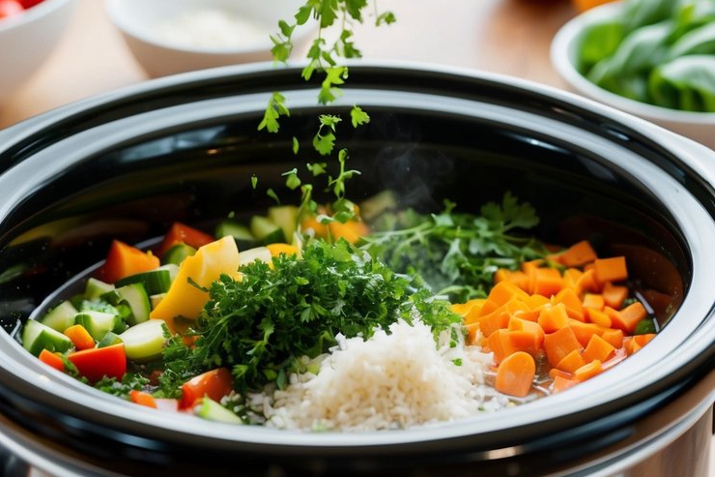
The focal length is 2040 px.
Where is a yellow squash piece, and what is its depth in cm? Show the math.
Location: (197, 280)
Edges: (163, 318), (234, 239)
Apparent size = sqrt((234 - 163)^2 + (318 - 239)^2) = 106 px
Physical size: about 4.7 cm
Distance from the camera = focal length * physical size / apparent size = 2040 * 4.7 / 106 = 90.5 cm
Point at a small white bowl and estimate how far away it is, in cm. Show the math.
Location: (201, 11)
Edges: (109, 14), (313, 20)
Apparent size = sqrt((313 - 109)^2 + (20 - 14)^2) = 204 px
Physical size: about 13.2 cm
Distance from the camera = focal length * physical size / apparent size = 2040 * 13.2 / 204 = 132.0 cm
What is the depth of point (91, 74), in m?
1.339
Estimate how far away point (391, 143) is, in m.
0.980
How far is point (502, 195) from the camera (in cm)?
98.2
